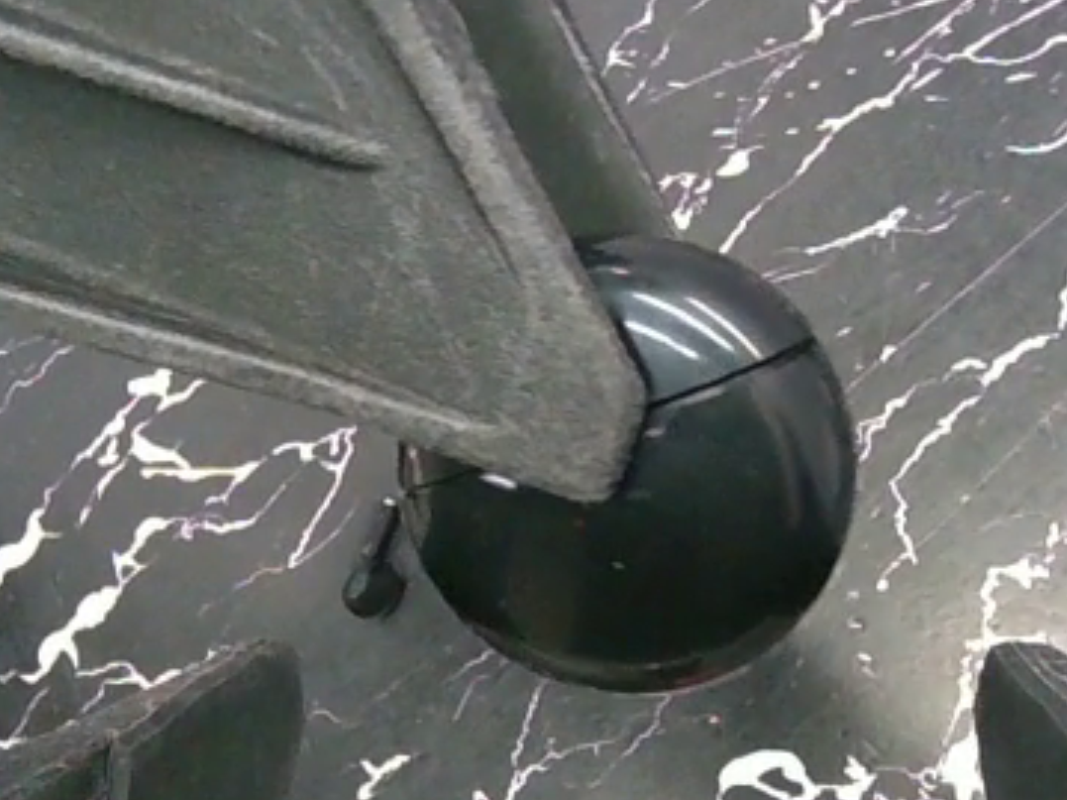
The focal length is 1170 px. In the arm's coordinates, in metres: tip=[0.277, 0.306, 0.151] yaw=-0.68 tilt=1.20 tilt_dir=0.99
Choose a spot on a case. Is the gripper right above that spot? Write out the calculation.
Case: pixel (670, 504)
Where the gripper would land: (637, 660)
Error right in the image ≈ 0.014 m
Error up in the image ≈ 0.008 m
Image right, in the arm's axes = (cos(yaw), sin(yaw)) = (cos(-0.68), sin(-0.68)) = (0.778, -0.629)
Image up, in the arm's axes = (-sin(yaw), cos(yaw)) = (0.629, 0.778)
Move = error right · image right + error up · image up = 0.014 · (0.778, -0.629) + 0.008 · (0.629, 0.778) = (0.016, -0.003) m
New position = tip + move = (0.277, 0.306) + (0.016, -0.003) = (0.293, 0.303) m
Length of the move = √(0.016² + (-0.003)²) = 0.016 m
Lined up (within 0.02 m)? 0.016 < 0.02, so yes
